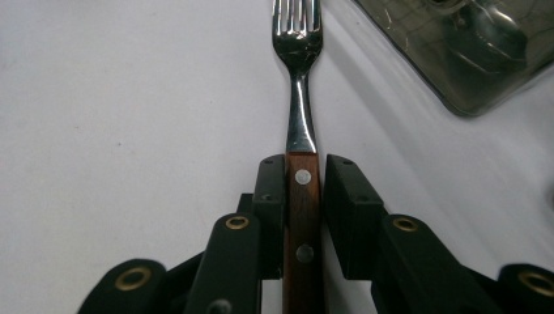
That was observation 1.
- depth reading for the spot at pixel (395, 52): 131 mm
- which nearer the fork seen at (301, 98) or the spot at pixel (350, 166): the spot at pixel (350, 166)
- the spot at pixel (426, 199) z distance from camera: 108 mm
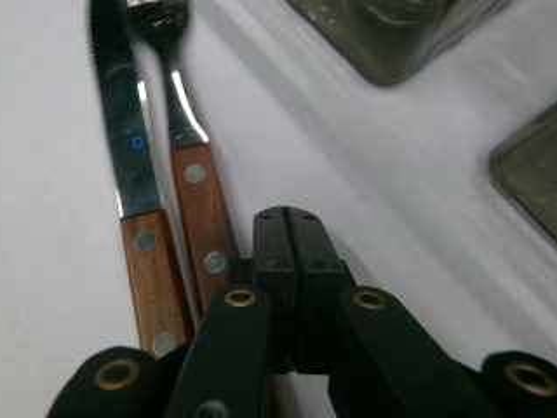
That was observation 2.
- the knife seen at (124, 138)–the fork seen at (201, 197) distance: 35 mm
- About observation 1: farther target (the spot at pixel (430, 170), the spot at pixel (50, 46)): the spot at pixel (50, 46)
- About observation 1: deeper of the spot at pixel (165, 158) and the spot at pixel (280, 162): the spot at pixel (165, 158)
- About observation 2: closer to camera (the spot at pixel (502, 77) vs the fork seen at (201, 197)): the fork seen at (201, 197)
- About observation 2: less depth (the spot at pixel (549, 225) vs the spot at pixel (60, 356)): the spot at pixel (60, 356)
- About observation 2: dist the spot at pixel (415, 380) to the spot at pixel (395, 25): 97 mm
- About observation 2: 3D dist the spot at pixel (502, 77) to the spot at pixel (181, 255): 126 mm
